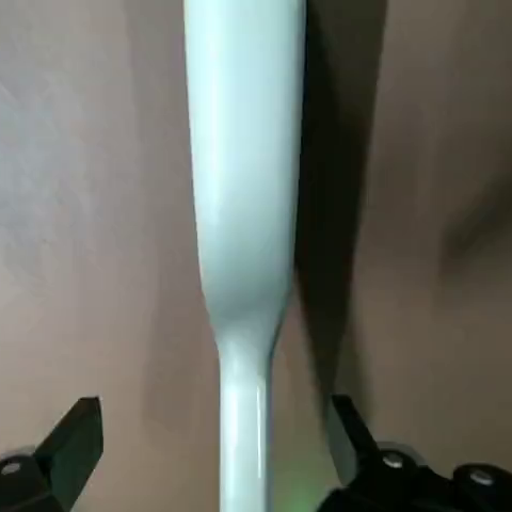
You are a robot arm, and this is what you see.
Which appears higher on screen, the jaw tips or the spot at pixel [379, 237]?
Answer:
The spot at pixel [379, 237].
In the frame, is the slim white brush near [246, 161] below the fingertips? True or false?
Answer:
False.
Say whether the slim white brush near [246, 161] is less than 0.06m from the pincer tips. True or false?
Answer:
False.
